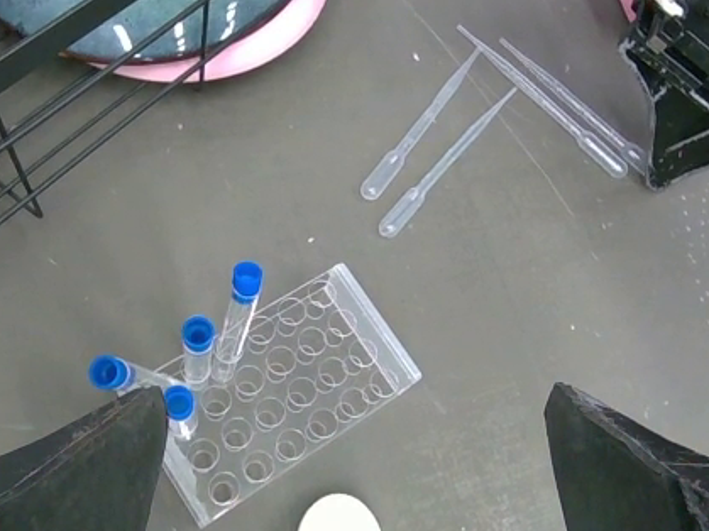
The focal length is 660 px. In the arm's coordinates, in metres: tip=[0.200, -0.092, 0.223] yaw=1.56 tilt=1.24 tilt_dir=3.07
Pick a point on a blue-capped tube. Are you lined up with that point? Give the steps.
Blue-capped tube: pixel (247, 276)
Going straight down, the gripper lands at: (281, 498)
Gap right in the picture: about -0.025 m
Gap up in the picture: about 0.087 m
Picture right, in the arm's axes = (cos(yaw), sin(yaw)) = (cos(1.56), sin(1.56)) = (0.011, 1.000)
Picture up, in the arm's axes = (-sin(yaw), cos(yaw)) = (-1.000, 0.011)
Move = gap right * picture right + gap up * picture up = -0.025 * (0.011, 1.000) + 0.087 * (-1.000, 0.011) = (-0.087, -0.024) m
Target = tip + move = (0.200, -0.092) + (-0.087, -0.024) = (0.113, -0.116) m
Length of the move = sqrt((-0.087)^2 + (-0.024)^2) = 0.090 m
Lined up (within 0.02 m)? 0.090 >= 0.02, so no
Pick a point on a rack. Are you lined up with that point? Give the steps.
Rack: pixel (29, 127)
Going straight down, the gripper lands at: (281, 498)
Gap right in the picture: about -0.118 m
Gap up in the picture: about 0.134 m
Picture right, in the arm's axes = (cos(yaw), sin(yaw)) = (cos(1.56), sin(1.56)) = (0.011, 1.000)
Picture up, in the arm's axes = (-sin(yaw), cos(yaw)) = (-1.000, 0.011)
Move = gap right * picture right + gap up * picture up = -0.118 * (0.011, 1.000) + 0.134 * (-1.000, 0.011) = (-0.135, -0.117) m
Target = tip + move = (0.200, -0.092) + (-0.135, -0.117) = (0.065, -0.209) m
Length of the move = sqrt((-0.135)^2 + (-0.117)^2) = 0.179 m
Lined up (within 0.02 m)? 0.179 >= 0.02, so no
